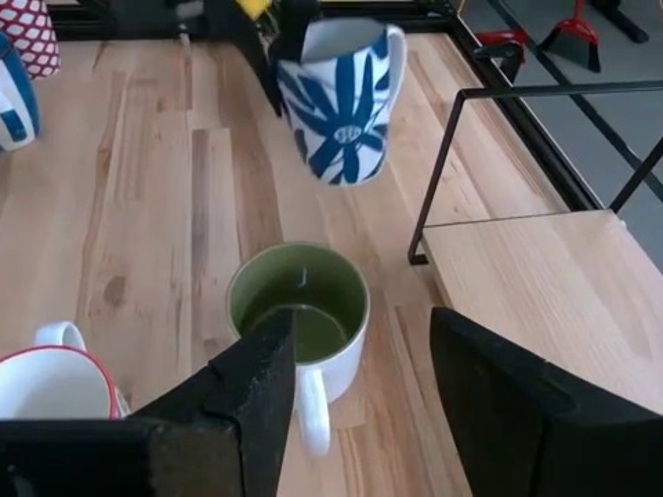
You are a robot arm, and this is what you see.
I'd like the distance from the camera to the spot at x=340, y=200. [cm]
47.9 cm

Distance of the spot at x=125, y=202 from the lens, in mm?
451 mm

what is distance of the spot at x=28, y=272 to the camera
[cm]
38.9 cm

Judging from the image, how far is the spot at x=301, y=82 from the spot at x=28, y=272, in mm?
296 mm

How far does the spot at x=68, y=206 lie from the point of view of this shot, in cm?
44.0 cm

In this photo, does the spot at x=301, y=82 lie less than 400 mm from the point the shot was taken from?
yes

